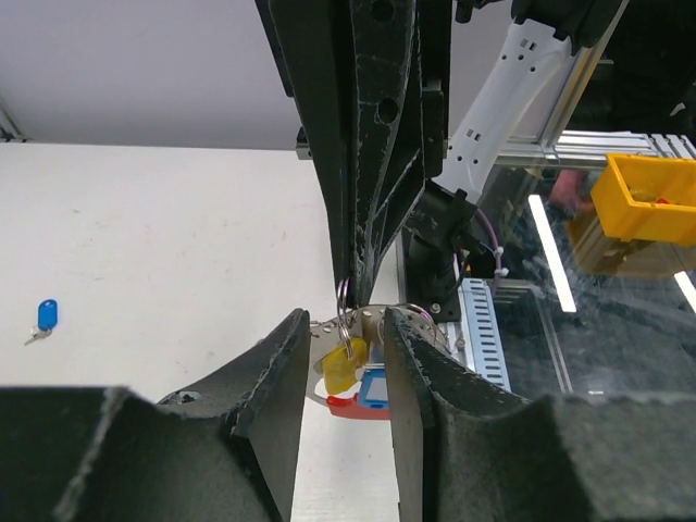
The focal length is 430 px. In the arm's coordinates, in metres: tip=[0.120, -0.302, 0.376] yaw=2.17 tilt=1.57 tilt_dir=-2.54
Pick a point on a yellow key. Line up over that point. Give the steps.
Yellow key: at (339, 369)
Spot straight below the gripper: (347, 380)
Offset right in the image ≈ -0.004 m
Offset up in the image ≈ 0.004 m
Image right, in the arm's axes = (cos(yaw), sin(yaw)) = (cos(2.17), sin(2.17)) = (-0.564, 0.826)
Image up, in the arm's axes = (-sin(yaw), cos(yaw)) = (-0.826, -0.564)
Move = offset right · image right + offset up · image up = -0.004 · (-0.564, 0.826) + 0.004 · (-0.826, -0.564) = (-0.001, -0.006) m
Goal = tip + move = (0.120, -0.302) + (-0.001, -0.006) = (0.119, -0.308) m
Distance to move = √((-0.001)² + (-0.006)²) = 0.006 m
Lined up already (within 0.02 m)? 0.006 < 0.02, so yes
